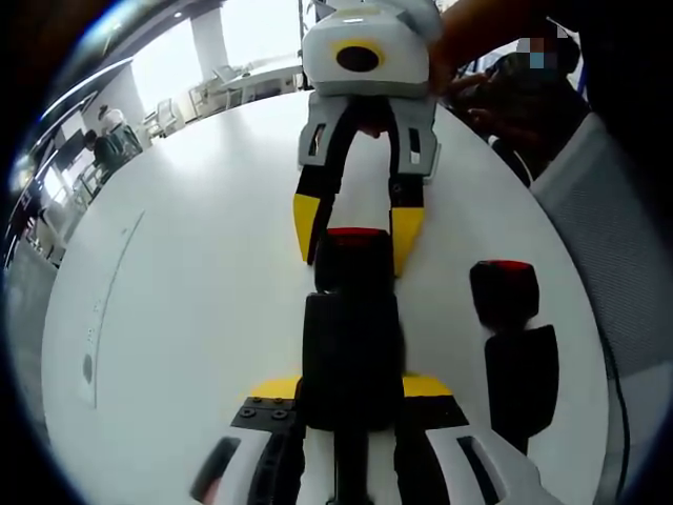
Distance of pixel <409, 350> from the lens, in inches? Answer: roughly 5.1 inches
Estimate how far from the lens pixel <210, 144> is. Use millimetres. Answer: roughly 308 millimetres
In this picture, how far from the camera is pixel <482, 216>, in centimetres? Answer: roughly 18.7 centimetres
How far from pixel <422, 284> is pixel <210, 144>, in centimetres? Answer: roughly 41.8 centimetres
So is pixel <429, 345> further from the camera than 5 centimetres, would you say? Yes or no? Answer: yes
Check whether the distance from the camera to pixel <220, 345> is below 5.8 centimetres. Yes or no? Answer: no
